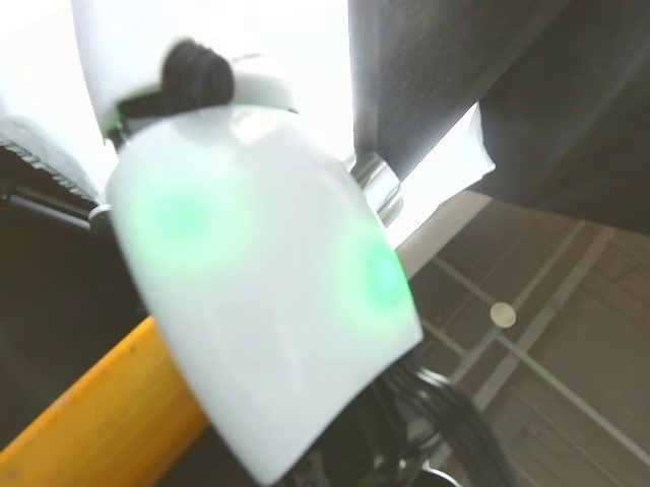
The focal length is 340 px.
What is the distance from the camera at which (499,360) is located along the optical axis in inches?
92.59

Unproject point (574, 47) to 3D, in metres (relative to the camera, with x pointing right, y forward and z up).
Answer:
(0.442, 0.609, 0.423)

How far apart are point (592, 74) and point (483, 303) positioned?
203.1 cm

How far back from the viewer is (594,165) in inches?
33.65

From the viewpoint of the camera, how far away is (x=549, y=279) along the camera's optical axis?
2576mm

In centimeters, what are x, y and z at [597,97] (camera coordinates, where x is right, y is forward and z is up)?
(55.1, 69.1, 37.2)

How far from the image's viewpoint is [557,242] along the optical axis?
2693 mm

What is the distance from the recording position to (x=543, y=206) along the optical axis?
106.8cm

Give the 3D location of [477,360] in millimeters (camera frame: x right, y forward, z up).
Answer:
(969, 2316, -608)

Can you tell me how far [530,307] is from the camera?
2.483 metres

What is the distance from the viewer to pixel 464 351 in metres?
2.353

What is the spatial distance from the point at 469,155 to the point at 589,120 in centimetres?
30.7

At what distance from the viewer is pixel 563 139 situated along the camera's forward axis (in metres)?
0.811

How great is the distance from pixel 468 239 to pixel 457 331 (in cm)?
71.6

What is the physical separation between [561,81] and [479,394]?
6.779 ft

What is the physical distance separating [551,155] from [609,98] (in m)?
0.193

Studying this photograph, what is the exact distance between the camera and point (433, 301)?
2474 millimetres

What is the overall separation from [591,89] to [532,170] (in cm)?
28.0
